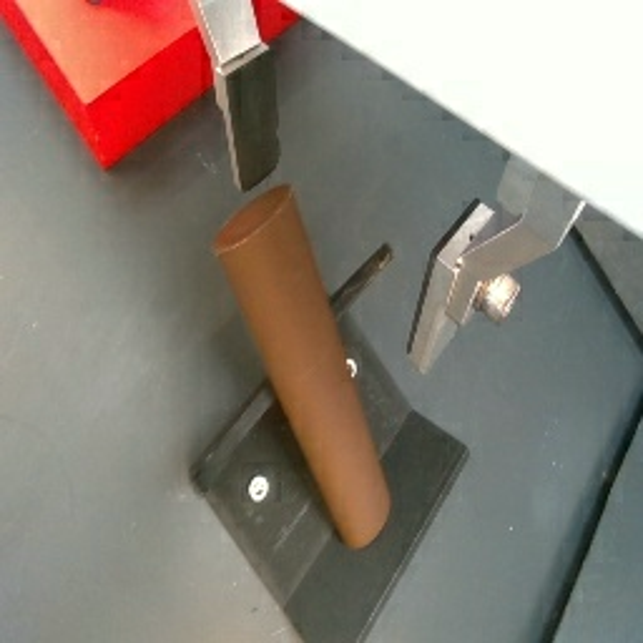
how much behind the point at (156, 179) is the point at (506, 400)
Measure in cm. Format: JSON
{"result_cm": 5.4}
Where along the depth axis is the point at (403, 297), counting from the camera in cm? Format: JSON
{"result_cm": 27.7}
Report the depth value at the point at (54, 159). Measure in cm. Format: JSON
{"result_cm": 22.0}
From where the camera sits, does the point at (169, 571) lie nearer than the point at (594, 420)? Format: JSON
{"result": true}
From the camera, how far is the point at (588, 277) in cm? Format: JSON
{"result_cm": 34.0}
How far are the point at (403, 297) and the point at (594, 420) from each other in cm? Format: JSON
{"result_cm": 18.4}
